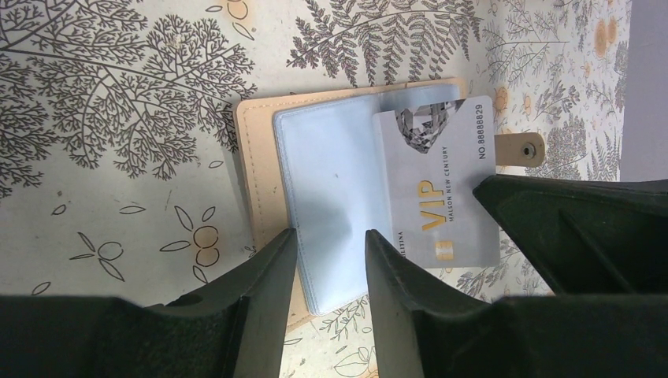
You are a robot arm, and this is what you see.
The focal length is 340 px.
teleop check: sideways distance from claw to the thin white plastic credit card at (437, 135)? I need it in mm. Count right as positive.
+50
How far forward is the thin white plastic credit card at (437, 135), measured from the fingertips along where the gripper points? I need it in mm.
40
